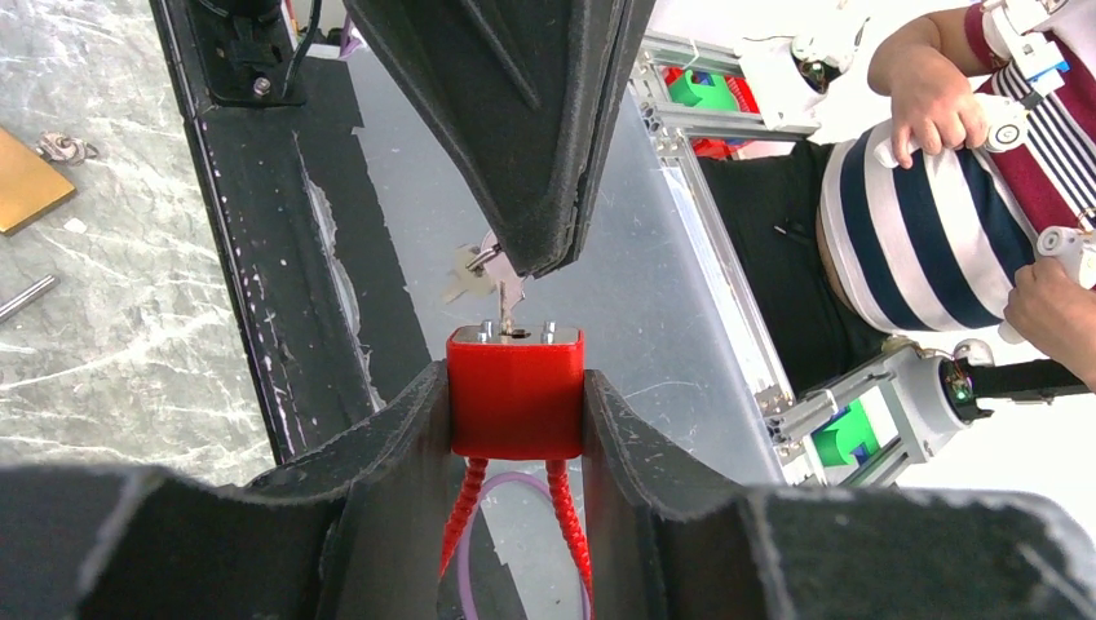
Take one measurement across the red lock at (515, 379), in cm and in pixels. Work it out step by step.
True span ~ 3.2 cm
Opposite edges: (515, 328), (515, 459)
Span in the image = 459 - 328 = 131 px
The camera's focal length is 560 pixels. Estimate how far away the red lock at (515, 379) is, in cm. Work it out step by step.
Distance = focal length * true span / span in the image = 560 * 3.2 / 131 = 13.7 cm
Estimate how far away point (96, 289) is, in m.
0.338
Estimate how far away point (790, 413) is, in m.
0.676
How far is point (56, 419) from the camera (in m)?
0.309
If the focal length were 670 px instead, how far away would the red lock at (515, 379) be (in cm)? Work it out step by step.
Distance = focal length * true span / span in the image = 670 * 3.2 / 131 = 16.4 cm
